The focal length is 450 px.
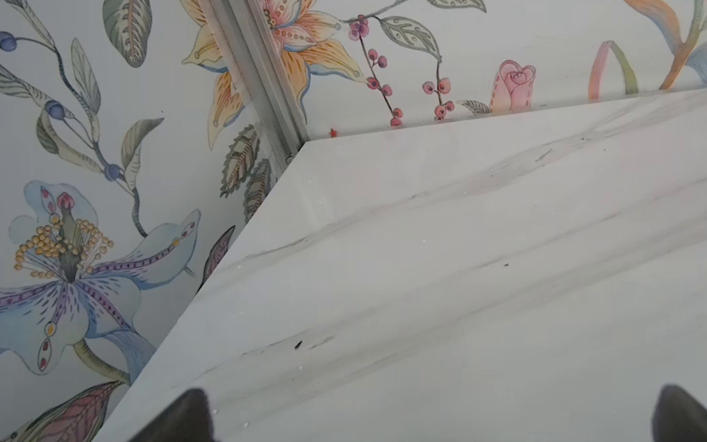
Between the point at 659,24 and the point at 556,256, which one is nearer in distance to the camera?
the point at 556,256

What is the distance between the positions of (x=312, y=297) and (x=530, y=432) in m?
0.17

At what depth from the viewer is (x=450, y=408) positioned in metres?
0.23

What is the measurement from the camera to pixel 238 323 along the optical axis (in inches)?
13.32

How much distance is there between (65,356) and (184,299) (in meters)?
0.10

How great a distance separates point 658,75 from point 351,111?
0.35m

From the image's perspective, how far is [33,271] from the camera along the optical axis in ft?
1.12

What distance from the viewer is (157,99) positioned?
0.43 m

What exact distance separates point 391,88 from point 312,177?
0.14 meters

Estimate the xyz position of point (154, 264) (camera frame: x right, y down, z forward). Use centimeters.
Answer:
(-16.3, 3.0, 42.3)

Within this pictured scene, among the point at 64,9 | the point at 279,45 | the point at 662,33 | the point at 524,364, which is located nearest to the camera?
the point at 524,364

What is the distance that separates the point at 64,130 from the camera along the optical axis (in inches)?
14.09

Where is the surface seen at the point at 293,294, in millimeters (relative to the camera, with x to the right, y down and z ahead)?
(-39, 47, 341)

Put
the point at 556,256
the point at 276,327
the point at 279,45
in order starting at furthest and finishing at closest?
the point at 279,45
the point at 276,327
the point at 556,256

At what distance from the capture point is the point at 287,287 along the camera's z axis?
0.35 meters

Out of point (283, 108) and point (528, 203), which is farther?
point (283, 108)

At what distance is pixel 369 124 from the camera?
1.796 ft

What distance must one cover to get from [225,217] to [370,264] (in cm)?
21.8

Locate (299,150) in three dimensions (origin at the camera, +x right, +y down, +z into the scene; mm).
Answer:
(-63, -85, 574)

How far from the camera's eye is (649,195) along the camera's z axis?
0.947 ft

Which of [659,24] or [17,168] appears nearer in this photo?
[17,168]

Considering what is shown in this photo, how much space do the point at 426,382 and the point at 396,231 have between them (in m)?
0.13

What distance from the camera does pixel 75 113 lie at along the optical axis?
36.5 cm
